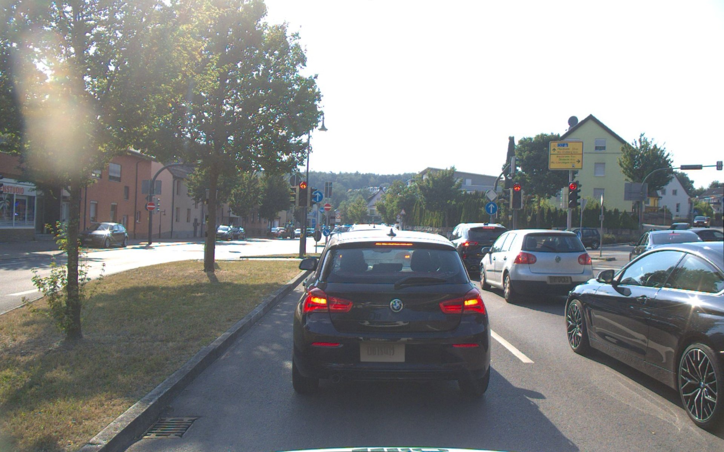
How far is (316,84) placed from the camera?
1720cm

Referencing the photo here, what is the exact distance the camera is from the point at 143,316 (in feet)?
29.5

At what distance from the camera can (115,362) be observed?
6.02 m

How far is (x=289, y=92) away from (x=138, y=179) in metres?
40.9

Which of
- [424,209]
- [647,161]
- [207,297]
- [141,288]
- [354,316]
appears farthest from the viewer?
[424,209]

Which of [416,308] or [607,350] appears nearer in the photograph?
[416,308]

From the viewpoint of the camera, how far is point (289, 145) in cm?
1616

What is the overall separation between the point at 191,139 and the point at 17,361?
11651 mm

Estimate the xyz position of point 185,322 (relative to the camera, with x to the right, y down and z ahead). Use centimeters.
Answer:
(-251, 132, 838)

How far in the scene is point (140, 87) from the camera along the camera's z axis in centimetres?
623

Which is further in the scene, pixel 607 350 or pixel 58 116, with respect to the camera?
pixel 607 350

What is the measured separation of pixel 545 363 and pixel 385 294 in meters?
2.89

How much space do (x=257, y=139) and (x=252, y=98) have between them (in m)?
1.44

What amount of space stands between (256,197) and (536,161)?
3741 centimetres

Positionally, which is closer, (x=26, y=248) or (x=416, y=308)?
(x=416, y=308)

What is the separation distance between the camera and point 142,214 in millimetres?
54213

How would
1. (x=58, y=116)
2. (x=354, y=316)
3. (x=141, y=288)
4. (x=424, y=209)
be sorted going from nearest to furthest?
(x=354, y=316)
(x=58, y=116)
(x=141, y=288)
(x=424, y=209)

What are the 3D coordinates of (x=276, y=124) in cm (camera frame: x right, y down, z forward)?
(-252, -258, 1676)

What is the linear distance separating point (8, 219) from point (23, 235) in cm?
207

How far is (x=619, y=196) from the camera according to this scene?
224ft

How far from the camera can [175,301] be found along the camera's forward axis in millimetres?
10914

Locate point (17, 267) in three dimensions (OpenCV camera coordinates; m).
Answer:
(-11.63, 1.44, 20.24)

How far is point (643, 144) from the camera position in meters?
58.2
